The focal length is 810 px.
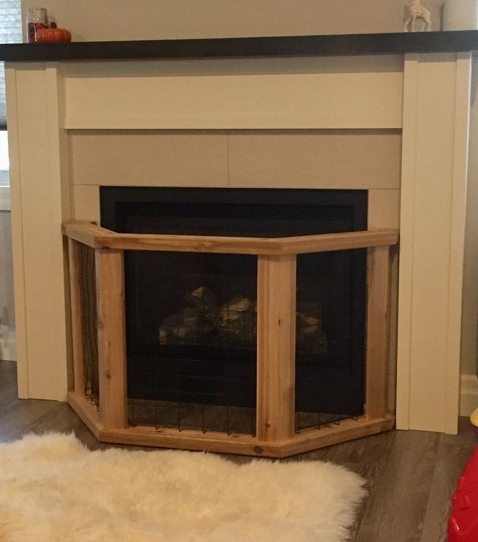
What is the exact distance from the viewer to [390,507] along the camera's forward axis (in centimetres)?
207

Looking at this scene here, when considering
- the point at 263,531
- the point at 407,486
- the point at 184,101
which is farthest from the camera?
the point at 184,101

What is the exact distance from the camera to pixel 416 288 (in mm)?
2571

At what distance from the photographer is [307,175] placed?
2.67 metres

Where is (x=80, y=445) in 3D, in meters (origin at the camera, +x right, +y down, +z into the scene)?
(-0.48, 0.53, 2.43)

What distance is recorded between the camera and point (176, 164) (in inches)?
110

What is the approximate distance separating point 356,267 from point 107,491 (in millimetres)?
1108

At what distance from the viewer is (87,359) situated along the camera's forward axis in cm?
294

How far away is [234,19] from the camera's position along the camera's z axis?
2724 mm

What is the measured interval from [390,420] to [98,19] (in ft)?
5.59

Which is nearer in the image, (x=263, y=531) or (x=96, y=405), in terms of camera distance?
(x=263, y=531)

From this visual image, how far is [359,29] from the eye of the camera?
8.62 feet

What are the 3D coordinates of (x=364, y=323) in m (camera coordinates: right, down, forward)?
(0.42, 0.18, 2.72)

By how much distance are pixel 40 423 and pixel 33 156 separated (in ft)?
3.04

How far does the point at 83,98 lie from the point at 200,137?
1.44ft

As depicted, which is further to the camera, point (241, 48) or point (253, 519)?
point (241, 48)

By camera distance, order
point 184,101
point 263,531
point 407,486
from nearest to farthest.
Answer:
point 263,531 < point 407,486 < point 184,101

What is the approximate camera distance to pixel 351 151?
2621 millimetres

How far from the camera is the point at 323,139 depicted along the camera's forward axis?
8.65ft

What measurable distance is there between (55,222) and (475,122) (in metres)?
1.47

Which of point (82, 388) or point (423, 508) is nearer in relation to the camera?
point (423, 508)

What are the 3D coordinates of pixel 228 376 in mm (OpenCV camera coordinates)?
(-35, 366, 2789)

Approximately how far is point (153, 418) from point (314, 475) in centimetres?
72
